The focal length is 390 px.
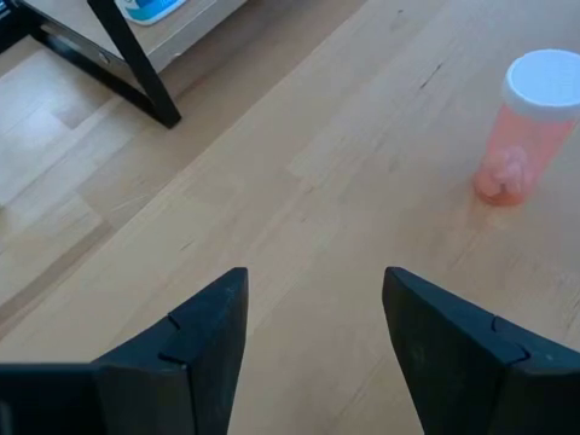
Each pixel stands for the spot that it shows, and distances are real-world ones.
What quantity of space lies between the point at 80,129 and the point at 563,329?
0.941ft

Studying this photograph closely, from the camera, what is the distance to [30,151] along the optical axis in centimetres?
25.5

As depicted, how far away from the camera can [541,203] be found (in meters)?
0.18

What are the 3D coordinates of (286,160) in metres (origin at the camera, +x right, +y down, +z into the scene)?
(-0.002, -0.032, 0.216)

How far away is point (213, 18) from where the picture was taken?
0.744 ft

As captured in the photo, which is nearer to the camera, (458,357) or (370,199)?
(458,357)

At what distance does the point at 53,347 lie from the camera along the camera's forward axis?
179 mm

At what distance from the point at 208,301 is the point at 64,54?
318mm

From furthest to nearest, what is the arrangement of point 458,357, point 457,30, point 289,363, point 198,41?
1. point 198,41
2. point 457,30
3. point 289,363
4. point 458,357

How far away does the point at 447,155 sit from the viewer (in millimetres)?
202

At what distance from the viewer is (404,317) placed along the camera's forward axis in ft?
0.28

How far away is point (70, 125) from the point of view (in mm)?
262

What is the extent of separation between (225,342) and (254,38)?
253 mm

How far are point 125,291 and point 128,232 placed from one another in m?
0.03

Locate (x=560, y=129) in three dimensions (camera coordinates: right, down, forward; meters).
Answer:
(0.094, -0.030, 0.138)

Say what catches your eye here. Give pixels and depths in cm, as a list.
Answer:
- pink bottle (534, 127): 13.9 cm

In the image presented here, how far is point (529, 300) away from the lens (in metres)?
0.16

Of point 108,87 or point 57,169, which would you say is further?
point 108,87
